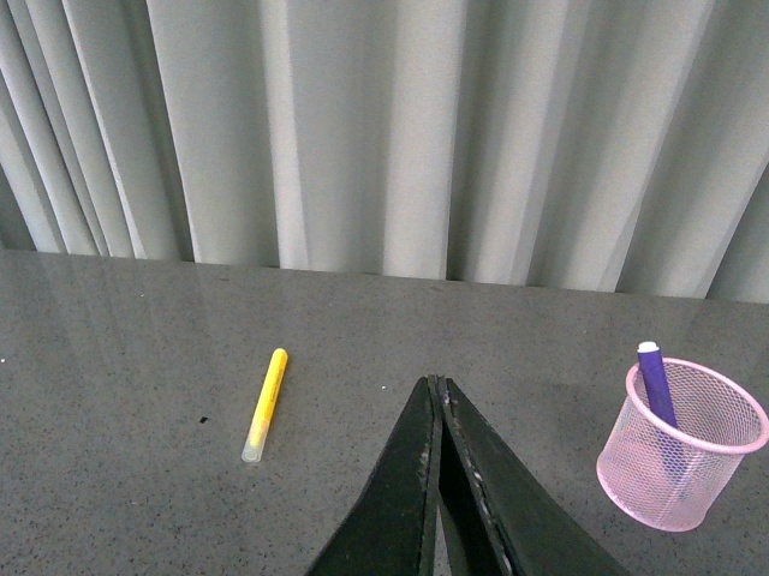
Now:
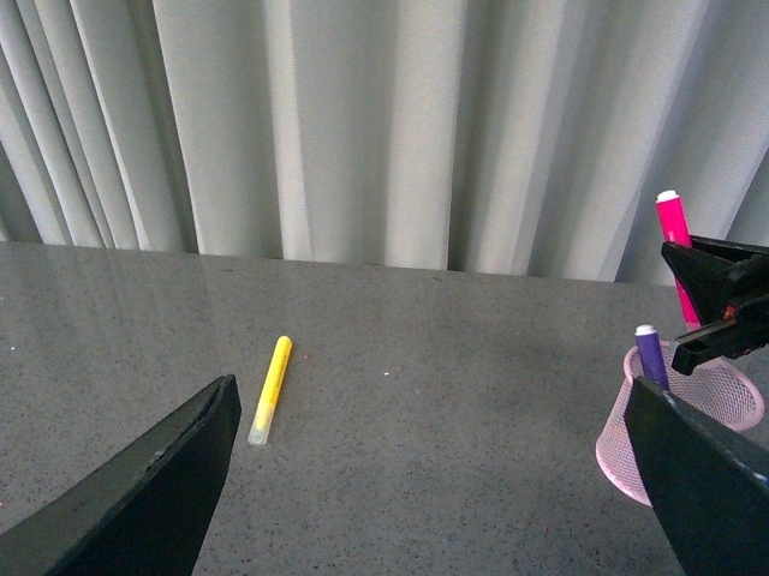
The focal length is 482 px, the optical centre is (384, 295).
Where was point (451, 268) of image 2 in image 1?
[449, 277]
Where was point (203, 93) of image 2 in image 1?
[199, 100]
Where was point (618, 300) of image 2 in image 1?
[618, 311]
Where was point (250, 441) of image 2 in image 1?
[244, 458]
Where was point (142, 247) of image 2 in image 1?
[137, 256]
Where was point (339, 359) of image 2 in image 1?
[335, 372]
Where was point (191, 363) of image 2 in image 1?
[185, 375]
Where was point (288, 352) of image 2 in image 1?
[284, 364]
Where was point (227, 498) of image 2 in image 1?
[220, 519]
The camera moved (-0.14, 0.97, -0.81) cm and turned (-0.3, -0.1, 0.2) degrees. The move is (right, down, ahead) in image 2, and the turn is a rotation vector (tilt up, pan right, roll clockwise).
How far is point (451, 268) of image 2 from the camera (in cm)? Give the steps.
Same point in image 1: (449, 277)
Lens distortion: small
With the camera's turn undone = (449, 277) rotated by (0.3, 0.1, -0.2) degrees = (450, 274)
Shift in y = 274 - 268 = 6 px, too small to triangulate
Depth by eye ~ 70.4 cm
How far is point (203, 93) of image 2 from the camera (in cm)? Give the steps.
Same point in image 1: (199, 100)
Lens distortion: small
With the camera's turn undone = (199, 100) rotated by (0.3, 0.1, -0.2) degrees = (199, 98)
Shift in y = 98 - 93 = 5 px, too small to triangulate
Depth by eye ~ 55.4 cm
